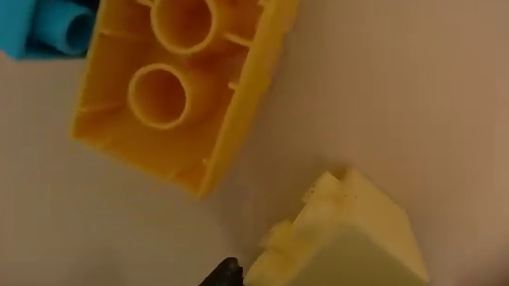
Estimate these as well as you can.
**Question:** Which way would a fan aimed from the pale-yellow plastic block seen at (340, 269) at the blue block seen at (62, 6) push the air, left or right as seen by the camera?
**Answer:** left

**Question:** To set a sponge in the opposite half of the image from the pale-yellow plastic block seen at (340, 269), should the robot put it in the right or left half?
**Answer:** left

